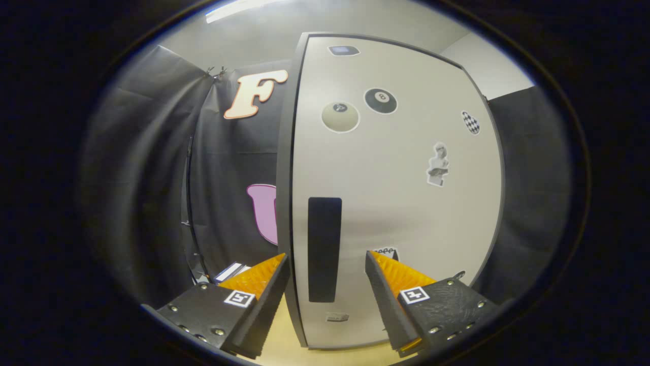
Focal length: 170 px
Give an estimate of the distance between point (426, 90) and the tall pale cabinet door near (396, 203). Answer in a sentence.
Measured point to point, point (426, 90) and the tall pale cabinet door near (396, 203) are 20.4 centimeters apart.
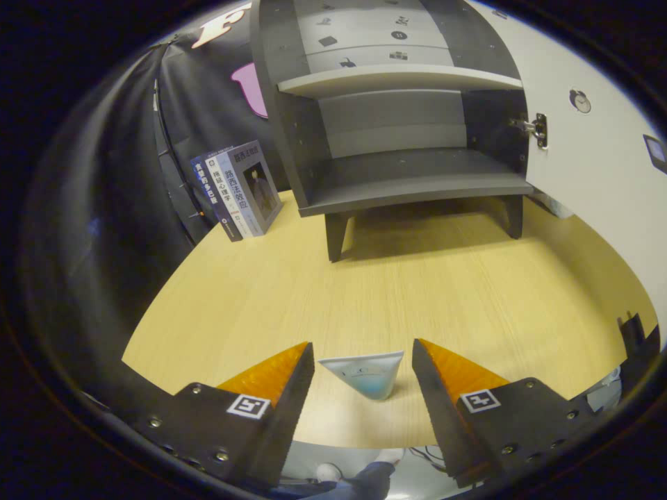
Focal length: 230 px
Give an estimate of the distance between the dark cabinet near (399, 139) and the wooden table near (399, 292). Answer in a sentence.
Measured point to point, the dark cabinet near (399, 139) and the wooden table near (399, 292) are 42.0 centimeters apart.
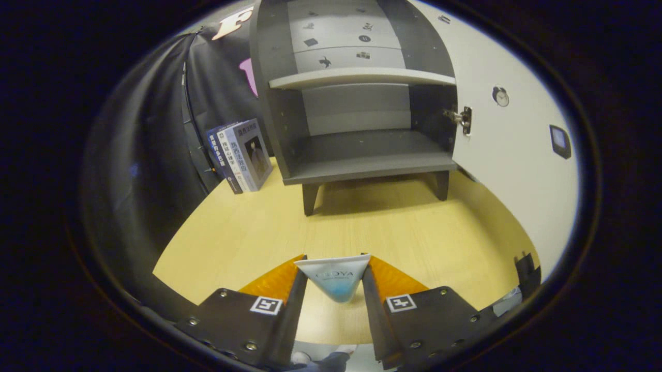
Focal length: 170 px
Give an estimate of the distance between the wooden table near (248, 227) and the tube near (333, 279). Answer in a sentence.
Measured point to point, the wooden table near (248, 227) and the tube near (333, 279) are 35.9 centimeters apart.
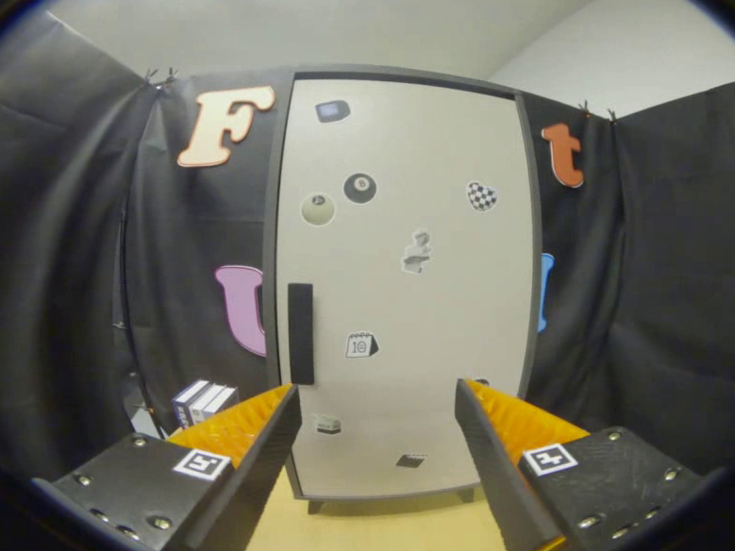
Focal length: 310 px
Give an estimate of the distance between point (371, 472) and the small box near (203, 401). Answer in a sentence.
Measured point to point, point (371, 472) and the small box near (203, 401) are 42.4 centimeters apart.
